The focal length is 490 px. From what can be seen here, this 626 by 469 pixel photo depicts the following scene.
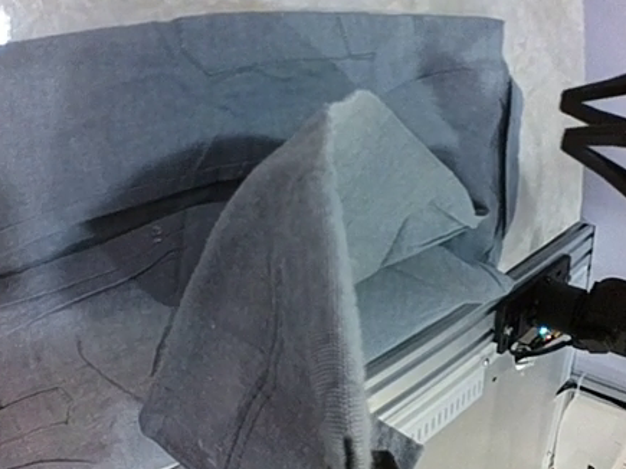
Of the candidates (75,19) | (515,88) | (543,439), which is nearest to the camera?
(75,19)

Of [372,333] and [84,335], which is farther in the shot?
[372,333]

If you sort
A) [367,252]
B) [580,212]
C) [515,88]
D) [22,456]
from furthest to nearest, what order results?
[580,212]
[515,88]
[367,252]
[22,456]

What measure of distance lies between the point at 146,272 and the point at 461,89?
0.28 metres

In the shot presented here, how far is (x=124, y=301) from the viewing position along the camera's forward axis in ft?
0.81

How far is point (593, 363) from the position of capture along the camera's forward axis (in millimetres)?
755

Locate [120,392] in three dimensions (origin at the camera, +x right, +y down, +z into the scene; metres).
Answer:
(-0.110, 0.089, 0.255)

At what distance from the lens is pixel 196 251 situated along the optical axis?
265mm

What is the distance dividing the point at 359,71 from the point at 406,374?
27.5cm

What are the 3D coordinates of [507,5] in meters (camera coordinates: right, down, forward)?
(0.192, -0.231, 0.427)

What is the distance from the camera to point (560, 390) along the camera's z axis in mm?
764

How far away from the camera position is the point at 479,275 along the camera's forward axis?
403 millimetres

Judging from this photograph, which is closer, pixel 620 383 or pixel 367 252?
pixel 367 252

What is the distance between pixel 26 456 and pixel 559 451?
3.117 ft

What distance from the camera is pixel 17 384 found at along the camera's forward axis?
222 millimetres

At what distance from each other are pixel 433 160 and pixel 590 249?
0.55 m

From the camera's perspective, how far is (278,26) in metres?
0.27

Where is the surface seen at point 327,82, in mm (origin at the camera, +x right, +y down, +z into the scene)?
(8, -97, 303)

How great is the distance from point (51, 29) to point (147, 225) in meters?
0.11

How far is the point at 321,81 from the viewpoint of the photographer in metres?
0.30

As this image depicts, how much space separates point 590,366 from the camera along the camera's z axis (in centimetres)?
75.9

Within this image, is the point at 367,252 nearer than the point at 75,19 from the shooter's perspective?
No

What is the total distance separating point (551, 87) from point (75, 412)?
57.5 centimetres
